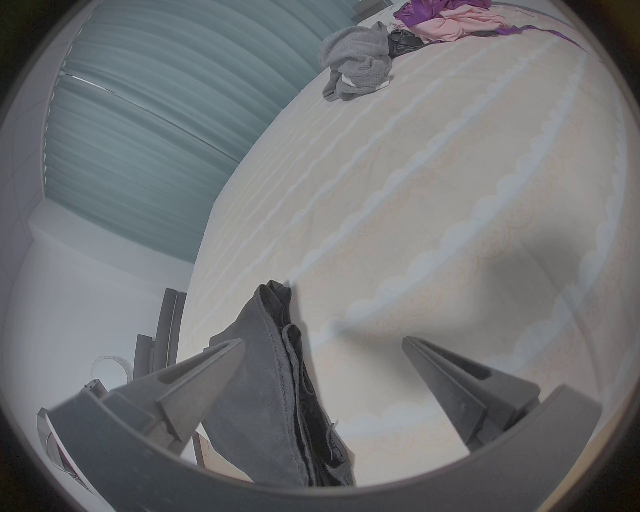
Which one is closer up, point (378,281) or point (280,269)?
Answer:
Point (378,281).
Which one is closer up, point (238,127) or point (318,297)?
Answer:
Point (318,297).
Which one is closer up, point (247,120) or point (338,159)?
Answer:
Point (338,159).
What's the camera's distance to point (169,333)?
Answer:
1499 millimeters.
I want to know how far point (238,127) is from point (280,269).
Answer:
1515 millimeters.
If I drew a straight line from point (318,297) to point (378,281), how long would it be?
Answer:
60 millimeters.
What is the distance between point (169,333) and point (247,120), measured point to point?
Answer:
2327 millimeters.
